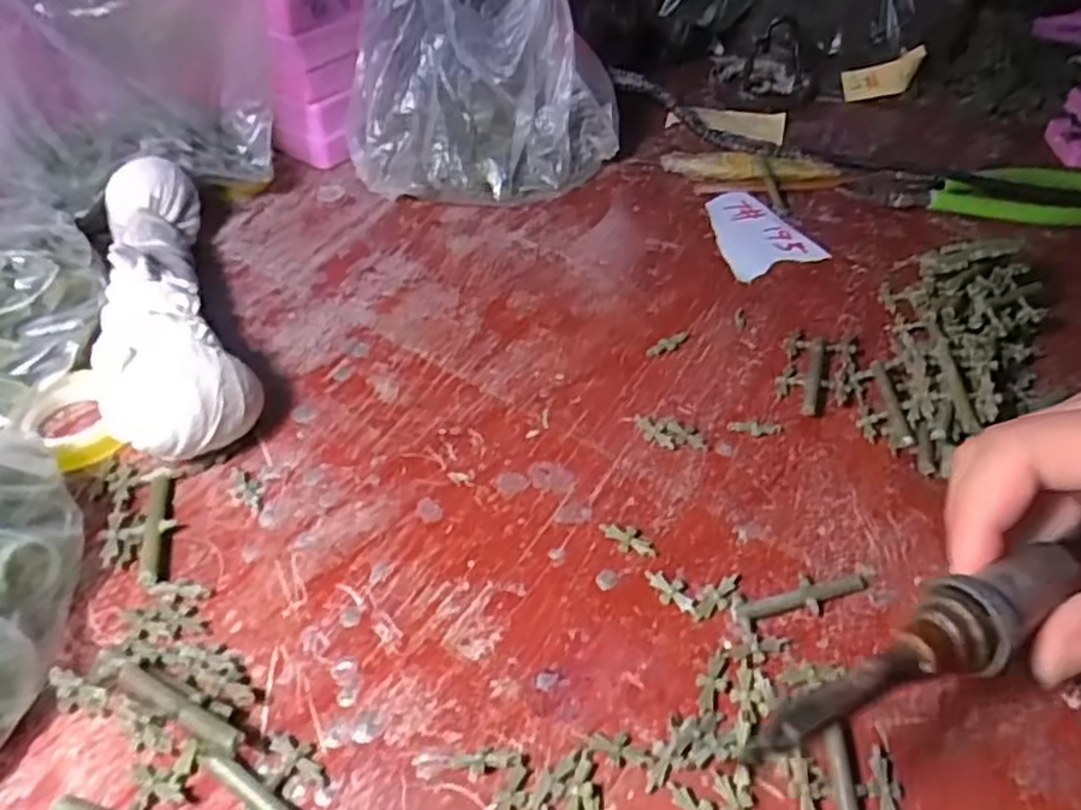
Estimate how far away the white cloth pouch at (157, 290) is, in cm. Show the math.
Endpoints: (113, 173), (207, 454)
Actual size ~ 11.5 cm
Apparent size = sqrt((207 - 113)**2 + (454 - 173)**2) = 296 px
Focal length ~ 740 px
Depth = focal length * actual size / apparent size = 740 * 11.5 / 296 = 28.8 cm
